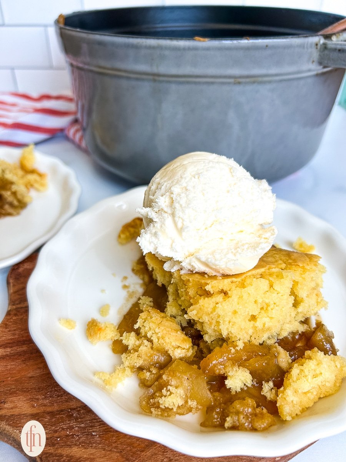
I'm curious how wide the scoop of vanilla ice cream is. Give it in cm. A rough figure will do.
6
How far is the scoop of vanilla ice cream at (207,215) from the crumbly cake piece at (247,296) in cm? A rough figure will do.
4
